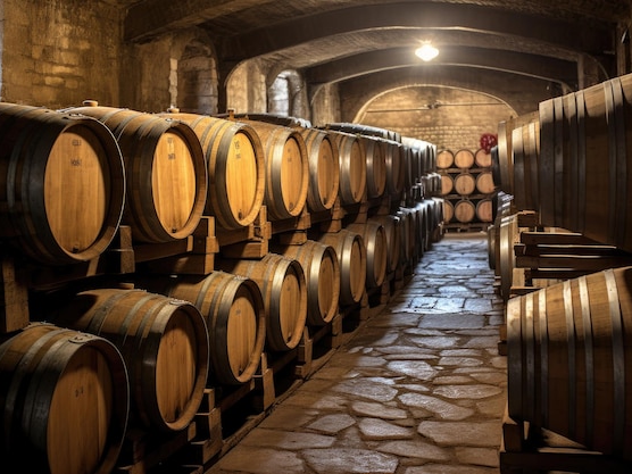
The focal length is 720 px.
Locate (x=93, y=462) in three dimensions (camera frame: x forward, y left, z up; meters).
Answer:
(2.71, 0.84, -0.85)

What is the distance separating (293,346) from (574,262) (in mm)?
1979

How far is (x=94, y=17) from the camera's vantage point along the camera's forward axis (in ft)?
30.4

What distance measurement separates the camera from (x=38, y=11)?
822 cm

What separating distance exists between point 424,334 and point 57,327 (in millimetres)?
4517

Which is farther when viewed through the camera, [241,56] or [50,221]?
[241,56]

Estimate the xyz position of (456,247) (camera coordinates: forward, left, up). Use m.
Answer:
(14.19, -2.78, -0.20)

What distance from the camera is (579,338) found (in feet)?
7.46

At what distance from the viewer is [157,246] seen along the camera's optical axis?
3.54 metres

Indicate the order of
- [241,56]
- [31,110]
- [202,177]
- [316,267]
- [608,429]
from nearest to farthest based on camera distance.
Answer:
[608,429] → [31,110] → [202,177] → [316,267] → [241,56]

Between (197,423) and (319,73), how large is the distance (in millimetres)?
14116

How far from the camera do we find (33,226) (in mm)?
2509

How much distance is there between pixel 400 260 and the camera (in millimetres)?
9043

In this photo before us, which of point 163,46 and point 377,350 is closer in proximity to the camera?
point 377,350

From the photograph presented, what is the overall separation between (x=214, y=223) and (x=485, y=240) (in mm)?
12219

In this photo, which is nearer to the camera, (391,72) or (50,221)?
(50,221)

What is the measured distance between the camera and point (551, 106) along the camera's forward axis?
251cm

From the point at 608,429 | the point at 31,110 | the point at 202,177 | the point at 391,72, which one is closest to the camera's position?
the point at 608,429

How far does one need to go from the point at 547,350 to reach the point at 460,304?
235 inches

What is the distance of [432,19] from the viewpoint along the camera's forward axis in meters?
12.1

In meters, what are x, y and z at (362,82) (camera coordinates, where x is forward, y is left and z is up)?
(19.49, -1.25, 4.20)

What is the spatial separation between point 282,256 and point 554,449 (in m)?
2.58

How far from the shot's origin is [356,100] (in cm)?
1966
